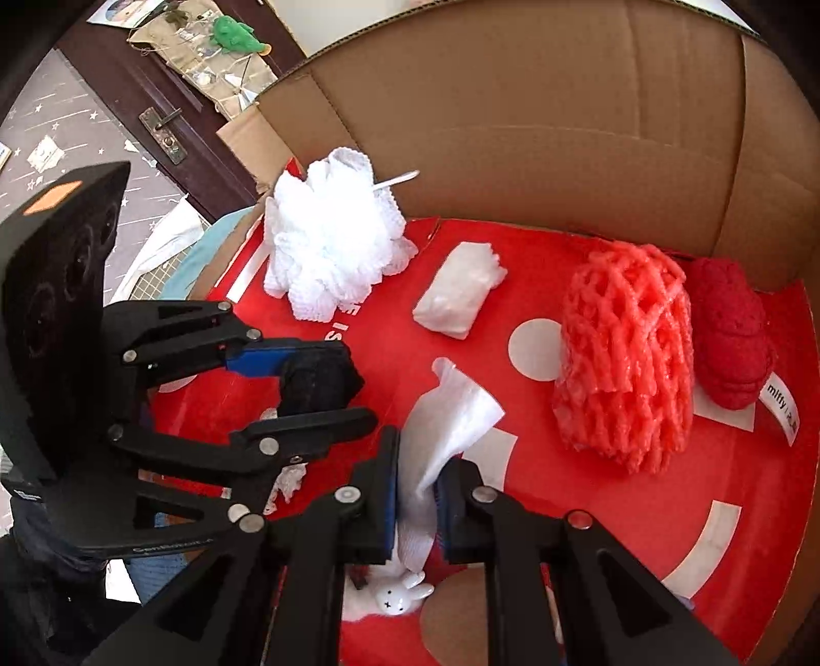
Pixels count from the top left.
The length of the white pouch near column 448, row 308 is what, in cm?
5 centimetres

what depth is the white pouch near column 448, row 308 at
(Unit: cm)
15 centimetres

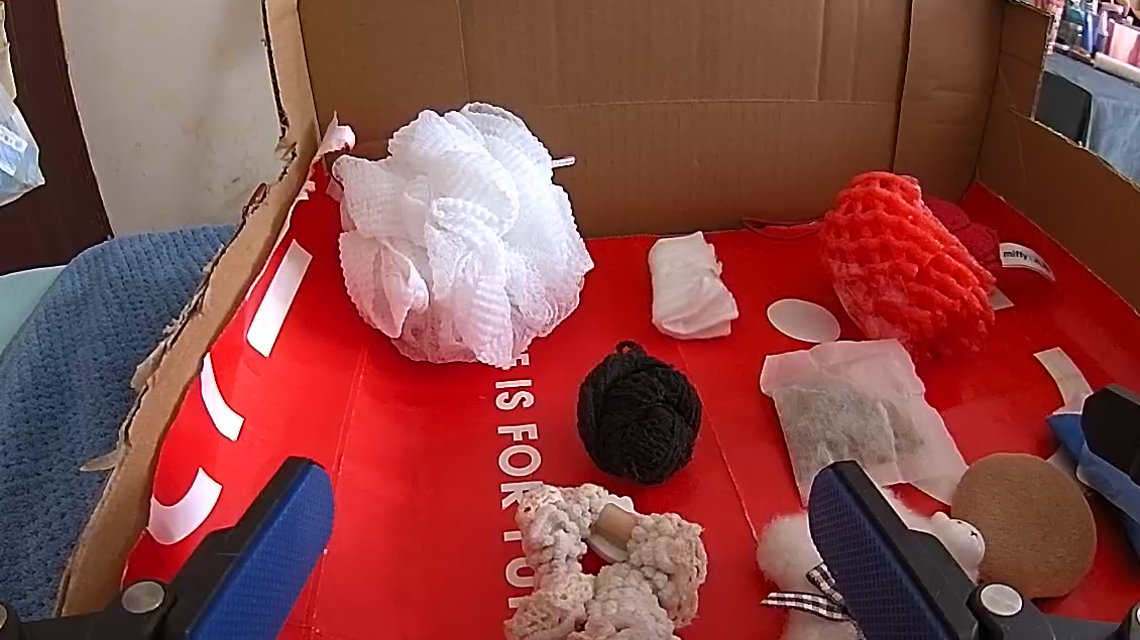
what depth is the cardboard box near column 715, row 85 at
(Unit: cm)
26 centimetres

